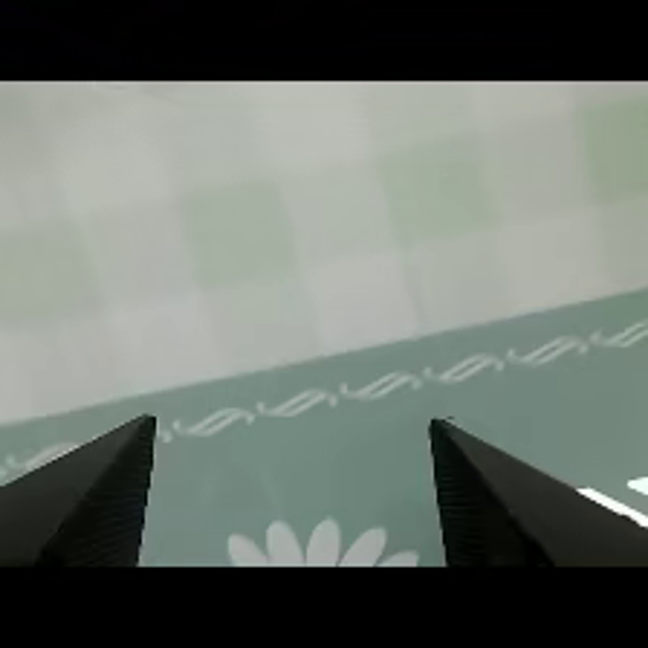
<question>camera to point (x=244, y=140) distance pls</question>
<answer>10.3 in</answer>
<question>Let me know the depth of point (x=553, y=192).</question>
<answer>10.7 in</answer>
<question>I'd like the distance from the camera to point (x=487, y=296).</question>
<answer>11.1 in</answer>
<question>Can you tell how far point (x=308, y=542) is from the camera?</question>
<answer>12.0 in</answer>
<question>Estimate the real-world distance between point (x=487, y=296) and point (x=180, y=536).</question>
<answer>6.5 in</answer>
